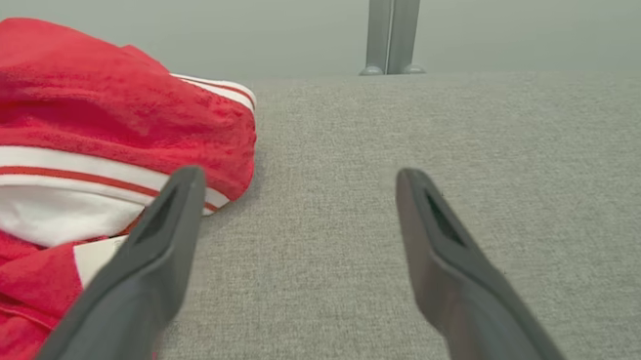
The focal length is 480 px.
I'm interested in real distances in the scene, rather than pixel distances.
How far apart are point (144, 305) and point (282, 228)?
18.8cm

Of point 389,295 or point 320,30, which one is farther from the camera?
point 320,30

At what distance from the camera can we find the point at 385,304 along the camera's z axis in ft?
0.74

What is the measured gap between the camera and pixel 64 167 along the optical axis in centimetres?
19.6

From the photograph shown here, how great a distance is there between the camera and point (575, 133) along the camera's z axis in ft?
1.12

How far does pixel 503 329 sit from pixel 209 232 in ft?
0.68

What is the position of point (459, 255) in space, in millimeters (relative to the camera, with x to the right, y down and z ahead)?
(23, 13, 82)

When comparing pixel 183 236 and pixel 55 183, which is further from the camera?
pixel 55 183

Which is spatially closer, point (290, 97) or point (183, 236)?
point (183, 236)

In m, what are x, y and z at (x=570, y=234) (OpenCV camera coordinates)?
(0.132, 0.029, 0.261)

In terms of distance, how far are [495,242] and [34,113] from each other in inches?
9.08

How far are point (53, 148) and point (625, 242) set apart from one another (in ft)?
0.93

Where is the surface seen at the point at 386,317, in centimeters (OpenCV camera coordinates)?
(3.0, 6.2, 22.0)

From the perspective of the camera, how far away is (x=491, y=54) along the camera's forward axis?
2.476ft

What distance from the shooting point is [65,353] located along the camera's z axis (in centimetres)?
6.3

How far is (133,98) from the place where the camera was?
213 mm

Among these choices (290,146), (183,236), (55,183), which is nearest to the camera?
(183,236)

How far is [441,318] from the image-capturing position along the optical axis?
84mm

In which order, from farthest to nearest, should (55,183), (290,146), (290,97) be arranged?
(290,97) → (290,146) → (55,183)

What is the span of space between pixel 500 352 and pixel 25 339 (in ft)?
0.60

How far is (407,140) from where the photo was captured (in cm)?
33.1

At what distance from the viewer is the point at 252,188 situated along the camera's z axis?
28.8cm

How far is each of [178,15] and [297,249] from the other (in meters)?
0.55
